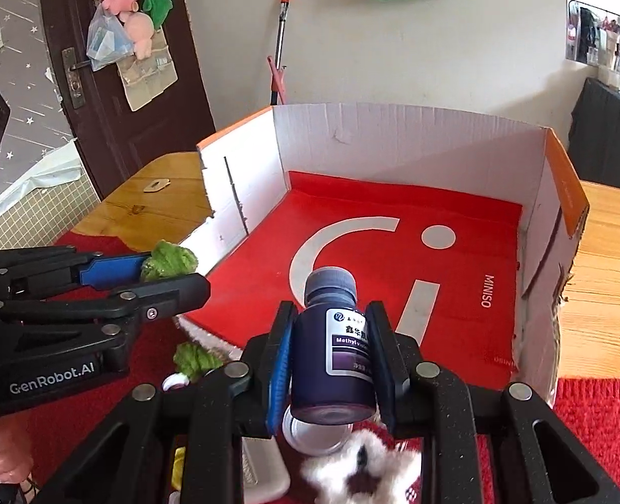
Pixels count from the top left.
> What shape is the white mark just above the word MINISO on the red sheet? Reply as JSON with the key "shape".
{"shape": "circle"}
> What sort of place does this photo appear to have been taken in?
It appears to be an indoor room with a dark door and a pale wall in the background.
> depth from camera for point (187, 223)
36.8 cm
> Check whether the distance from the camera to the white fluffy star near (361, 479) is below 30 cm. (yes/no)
yes
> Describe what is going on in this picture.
A black gripper is holding a small dark bottle with a printed label in front of an open cardboard box lined with red. Another gripper on the left holds something green and bumpy. Various small items lie in front of the box, and there is a door with soft toys hanging on it behind.
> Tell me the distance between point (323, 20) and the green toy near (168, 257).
129.3 cm
